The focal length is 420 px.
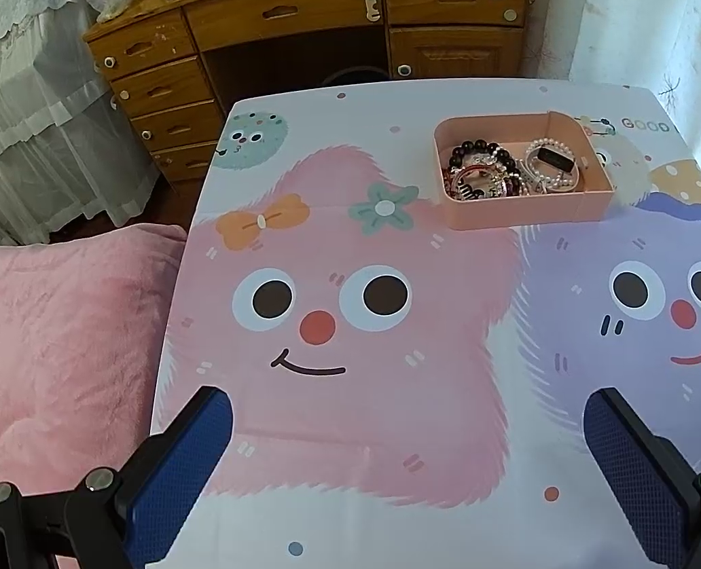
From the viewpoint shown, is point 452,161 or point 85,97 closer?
point 452,161

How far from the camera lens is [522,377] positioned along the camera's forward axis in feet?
1.090

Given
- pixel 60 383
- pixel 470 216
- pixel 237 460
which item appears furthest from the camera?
pixel 60 383

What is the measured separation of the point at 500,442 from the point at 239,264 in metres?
0.312

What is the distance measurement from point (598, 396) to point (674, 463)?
0.034 m

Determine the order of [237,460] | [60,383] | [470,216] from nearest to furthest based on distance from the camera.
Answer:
[237,460] < [470,216] < [60,383]

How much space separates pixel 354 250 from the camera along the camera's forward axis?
1.389ft

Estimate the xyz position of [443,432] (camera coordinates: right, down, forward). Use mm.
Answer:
(74, 123, 323)

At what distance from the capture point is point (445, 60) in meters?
0.920

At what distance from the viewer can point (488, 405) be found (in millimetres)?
327

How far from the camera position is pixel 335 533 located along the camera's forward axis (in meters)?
0.298

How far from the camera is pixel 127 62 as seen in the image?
3.068 feet

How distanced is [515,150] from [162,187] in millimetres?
1357

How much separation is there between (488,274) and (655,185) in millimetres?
262

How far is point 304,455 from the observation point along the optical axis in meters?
0.334

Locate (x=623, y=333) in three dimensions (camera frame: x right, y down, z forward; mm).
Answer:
(253, 48, 330)

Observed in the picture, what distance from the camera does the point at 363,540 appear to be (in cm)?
29.2

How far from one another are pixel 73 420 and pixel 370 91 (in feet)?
2.225

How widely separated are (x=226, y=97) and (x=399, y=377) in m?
1.061

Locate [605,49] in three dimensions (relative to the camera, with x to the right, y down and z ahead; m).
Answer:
(0.404, -0.387, 0.509)

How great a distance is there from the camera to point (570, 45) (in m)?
0.599

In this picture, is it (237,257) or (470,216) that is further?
(237,257)

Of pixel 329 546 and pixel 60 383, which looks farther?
pixel 60 383
